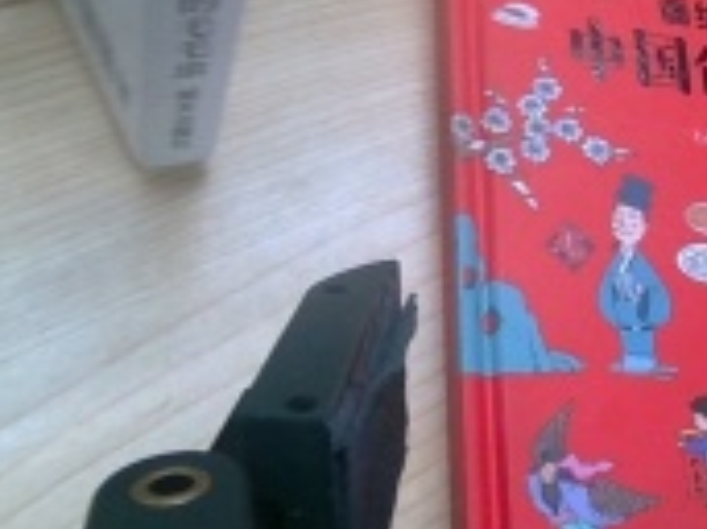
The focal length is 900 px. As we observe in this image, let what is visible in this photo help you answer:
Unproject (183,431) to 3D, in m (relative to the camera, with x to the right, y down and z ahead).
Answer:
(-0.033, 0.034, 0.186)

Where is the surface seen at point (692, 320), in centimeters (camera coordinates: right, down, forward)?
(8.1, 1.3, 20.6)

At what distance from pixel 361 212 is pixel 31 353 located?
0.07 meters

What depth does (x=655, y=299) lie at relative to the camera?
0.21 meters

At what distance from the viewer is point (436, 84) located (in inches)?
8.86

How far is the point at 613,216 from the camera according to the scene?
0.690 feet

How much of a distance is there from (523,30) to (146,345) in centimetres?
11.6

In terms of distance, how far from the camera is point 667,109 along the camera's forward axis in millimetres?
224

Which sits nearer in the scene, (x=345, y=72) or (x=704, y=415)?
(x=704, y=415)

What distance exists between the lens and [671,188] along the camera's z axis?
217mm

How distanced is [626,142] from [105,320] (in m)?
0.13

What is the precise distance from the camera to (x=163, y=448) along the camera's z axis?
0.605 feet

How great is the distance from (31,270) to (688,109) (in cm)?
16.0

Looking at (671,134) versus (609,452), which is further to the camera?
(671,134)

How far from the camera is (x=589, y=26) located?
0.23 meters

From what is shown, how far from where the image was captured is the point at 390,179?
214mm

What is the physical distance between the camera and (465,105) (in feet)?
0.70

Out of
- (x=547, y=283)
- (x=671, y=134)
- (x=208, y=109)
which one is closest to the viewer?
(x=208, y=109)

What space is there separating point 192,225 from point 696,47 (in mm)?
139

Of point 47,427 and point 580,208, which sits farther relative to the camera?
point 580,208

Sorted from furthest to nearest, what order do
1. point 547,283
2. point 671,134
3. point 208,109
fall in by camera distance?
point 671,134
point 547,283
point 208,109

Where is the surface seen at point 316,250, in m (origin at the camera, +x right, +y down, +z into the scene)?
(-0.007, -0.003, 0.204)

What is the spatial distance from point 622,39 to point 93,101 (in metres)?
0.13
